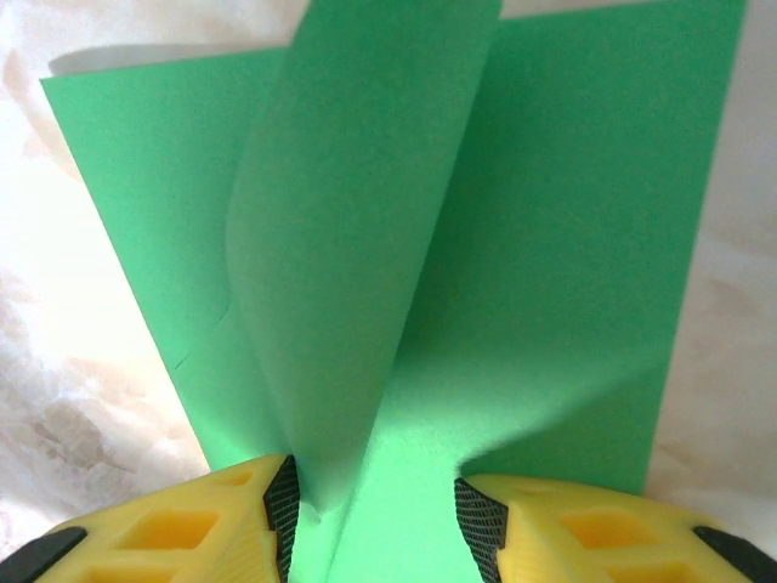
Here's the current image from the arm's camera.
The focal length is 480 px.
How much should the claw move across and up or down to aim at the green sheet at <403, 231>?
Right 1 mm, up 52 mm

